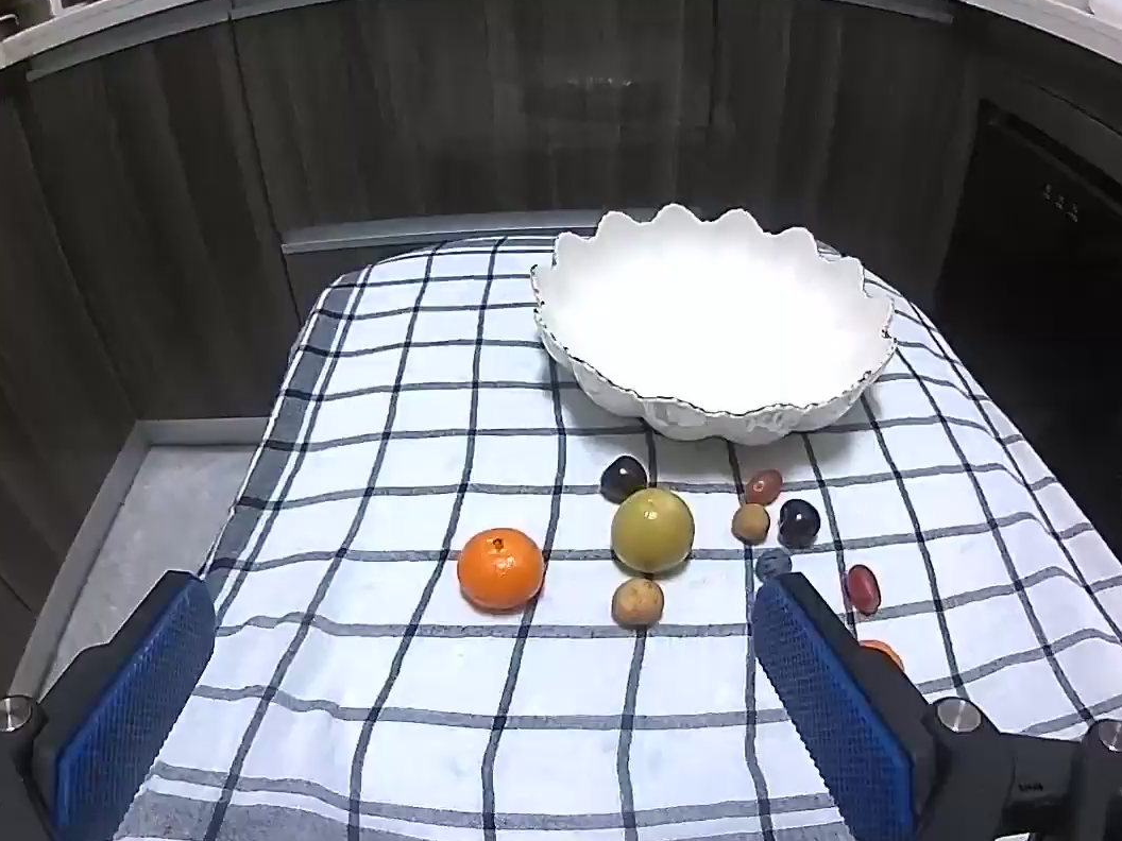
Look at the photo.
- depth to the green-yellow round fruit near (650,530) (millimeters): 342
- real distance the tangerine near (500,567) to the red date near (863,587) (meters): 0.209
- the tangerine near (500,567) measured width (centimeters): 4.7
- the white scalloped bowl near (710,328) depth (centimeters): 53.3
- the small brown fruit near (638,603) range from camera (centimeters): 32.4
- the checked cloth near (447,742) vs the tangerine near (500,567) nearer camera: checked cloth
